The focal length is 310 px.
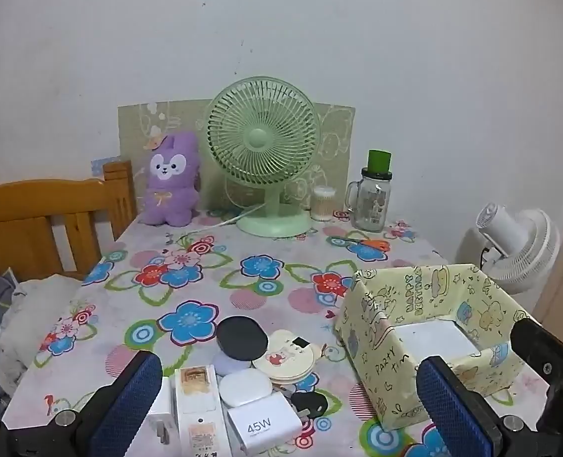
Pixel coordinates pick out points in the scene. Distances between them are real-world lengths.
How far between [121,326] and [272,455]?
0.872 feet

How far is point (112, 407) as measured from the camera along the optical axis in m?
0.066

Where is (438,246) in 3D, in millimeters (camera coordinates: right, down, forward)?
(510, 47, 902)

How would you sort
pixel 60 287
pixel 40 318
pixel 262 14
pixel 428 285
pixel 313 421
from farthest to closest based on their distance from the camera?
pixel 262 14 → pixel 60 287 → pixel 40 318 → pixel 428 285 → pixel 313 421

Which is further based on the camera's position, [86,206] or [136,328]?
[86,206]

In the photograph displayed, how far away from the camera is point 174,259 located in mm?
536

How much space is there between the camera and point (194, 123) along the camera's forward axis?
70.2 cm

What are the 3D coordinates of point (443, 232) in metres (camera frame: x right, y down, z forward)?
(0.516, 0.003, 0.884)

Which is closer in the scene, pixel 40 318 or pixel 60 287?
pixel 40 318

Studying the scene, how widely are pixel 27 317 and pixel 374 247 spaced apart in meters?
0.730

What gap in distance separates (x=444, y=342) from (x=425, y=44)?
750 mm

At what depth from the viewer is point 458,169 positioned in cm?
80.5

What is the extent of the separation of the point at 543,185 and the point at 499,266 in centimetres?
46.0

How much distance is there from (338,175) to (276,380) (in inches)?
23.56

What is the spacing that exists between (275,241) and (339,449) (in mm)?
442

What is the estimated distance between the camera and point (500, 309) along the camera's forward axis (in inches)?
11.92

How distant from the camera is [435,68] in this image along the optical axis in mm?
685

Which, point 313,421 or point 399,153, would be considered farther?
point 399,153

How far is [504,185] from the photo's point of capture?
2.731 feet

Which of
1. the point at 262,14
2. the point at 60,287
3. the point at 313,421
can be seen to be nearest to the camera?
the point at 313,421

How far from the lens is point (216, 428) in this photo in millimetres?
223

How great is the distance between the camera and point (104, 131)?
26.61 inches

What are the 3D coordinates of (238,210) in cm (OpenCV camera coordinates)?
(-10.9, -4.8, 78.1)
